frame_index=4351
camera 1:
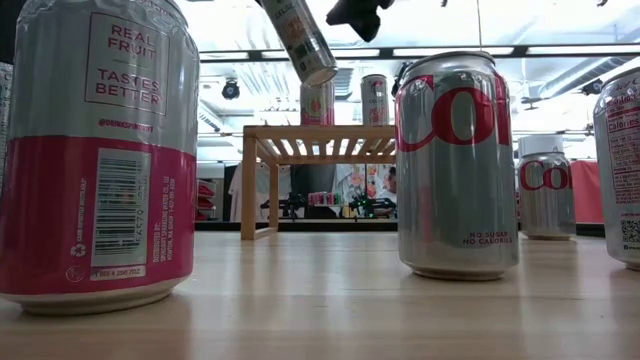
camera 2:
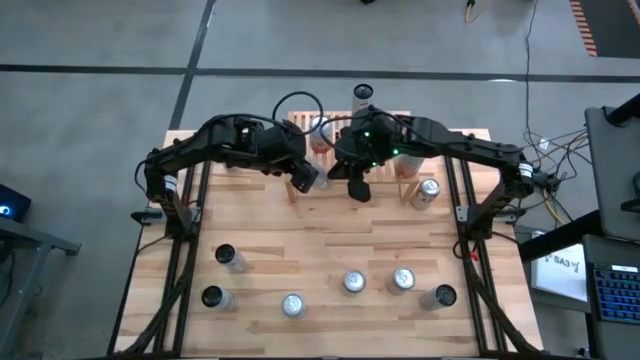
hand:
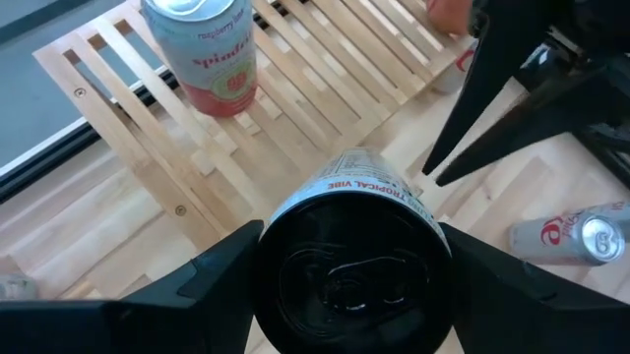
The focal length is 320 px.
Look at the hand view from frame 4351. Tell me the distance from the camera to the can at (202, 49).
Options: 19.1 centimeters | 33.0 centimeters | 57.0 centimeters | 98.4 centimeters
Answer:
19.1 centimeters
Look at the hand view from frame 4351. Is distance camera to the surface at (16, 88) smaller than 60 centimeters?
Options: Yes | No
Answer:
No
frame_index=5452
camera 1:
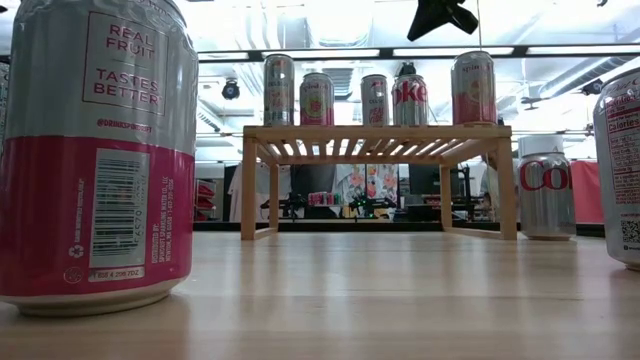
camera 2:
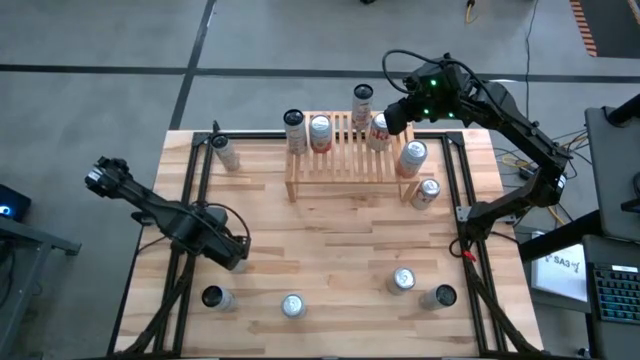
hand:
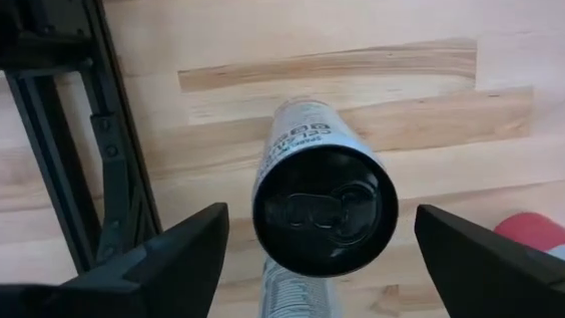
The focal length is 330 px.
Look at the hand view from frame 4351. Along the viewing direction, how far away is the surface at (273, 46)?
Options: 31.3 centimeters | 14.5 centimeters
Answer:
31.3 centimeters
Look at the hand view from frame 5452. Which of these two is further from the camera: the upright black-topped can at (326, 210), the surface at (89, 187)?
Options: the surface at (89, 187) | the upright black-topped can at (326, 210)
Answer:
the surface at (89, 187)
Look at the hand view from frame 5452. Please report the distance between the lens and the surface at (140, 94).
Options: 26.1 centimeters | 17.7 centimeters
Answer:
26.1 centimeters
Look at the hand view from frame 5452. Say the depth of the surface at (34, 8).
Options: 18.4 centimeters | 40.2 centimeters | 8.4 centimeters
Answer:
18.4 centimeters
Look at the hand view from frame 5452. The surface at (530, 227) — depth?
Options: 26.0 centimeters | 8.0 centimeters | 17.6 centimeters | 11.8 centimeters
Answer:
26.0 centimeters
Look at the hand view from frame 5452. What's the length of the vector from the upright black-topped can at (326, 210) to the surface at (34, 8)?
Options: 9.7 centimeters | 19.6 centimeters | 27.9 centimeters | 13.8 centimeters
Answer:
19.6 centimeters
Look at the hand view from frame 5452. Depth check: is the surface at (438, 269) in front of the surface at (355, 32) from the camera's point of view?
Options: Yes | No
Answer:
Yes
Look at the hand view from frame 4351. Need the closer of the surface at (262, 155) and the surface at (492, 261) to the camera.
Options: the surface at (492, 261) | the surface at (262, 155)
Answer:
the surface at (492, 261)
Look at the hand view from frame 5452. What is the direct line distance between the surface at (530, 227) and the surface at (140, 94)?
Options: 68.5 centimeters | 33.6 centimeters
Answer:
33.6 centimeters
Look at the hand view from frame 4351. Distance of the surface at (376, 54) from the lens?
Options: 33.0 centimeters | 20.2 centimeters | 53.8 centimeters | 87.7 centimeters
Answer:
33.0 centimeters
